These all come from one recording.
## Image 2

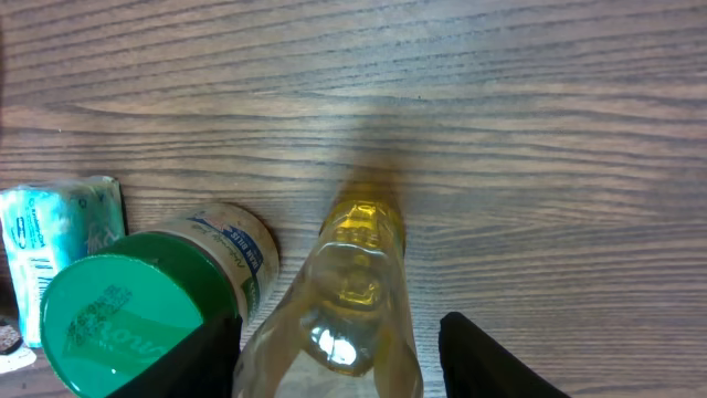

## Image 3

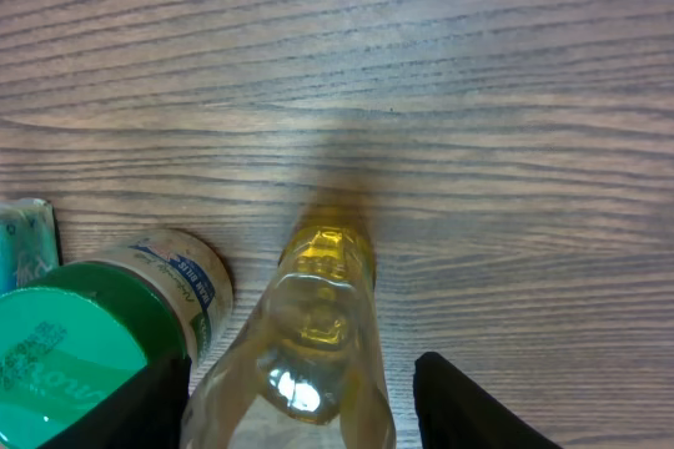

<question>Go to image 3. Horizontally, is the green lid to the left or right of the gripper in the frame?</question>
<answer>left</answer>
